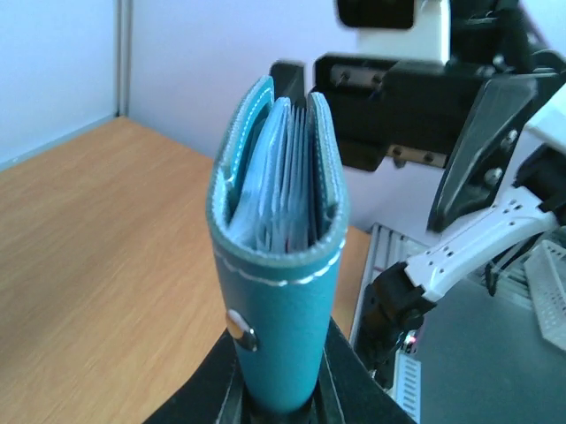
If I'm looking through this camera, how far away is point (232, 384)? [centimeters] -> I'd say 6.0 cm.
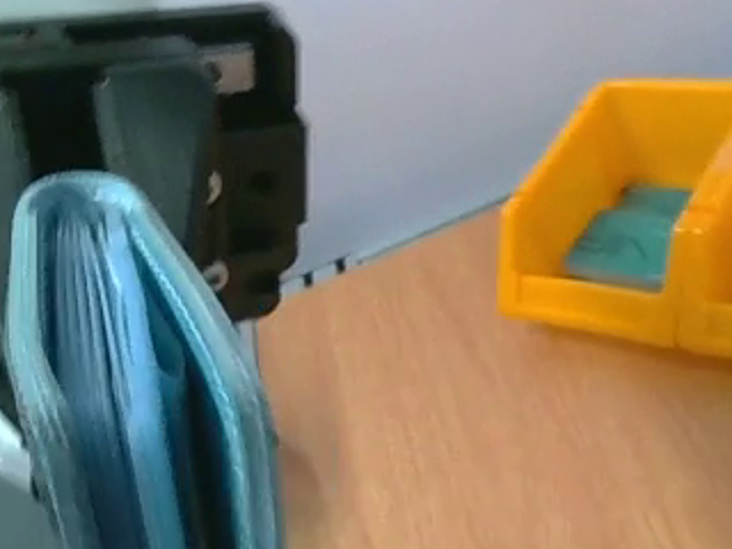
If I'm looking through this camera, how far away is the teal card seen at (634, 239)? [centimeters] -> I'd say 58.7 cm.
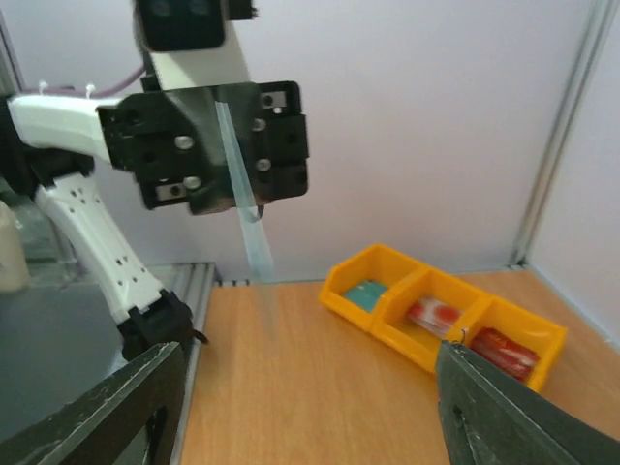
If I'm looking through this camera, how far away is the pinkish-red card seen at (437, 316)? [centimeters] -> I'd say 67.3 cm.
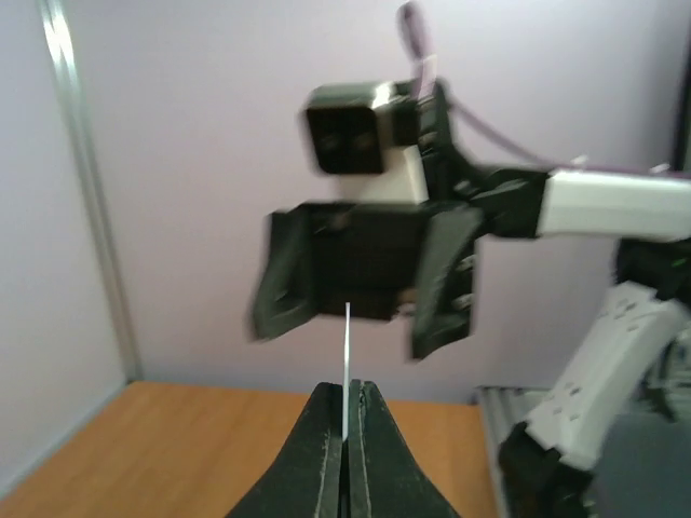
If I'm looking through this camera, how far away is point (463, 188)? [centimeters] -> I'd say 30.1 cm.
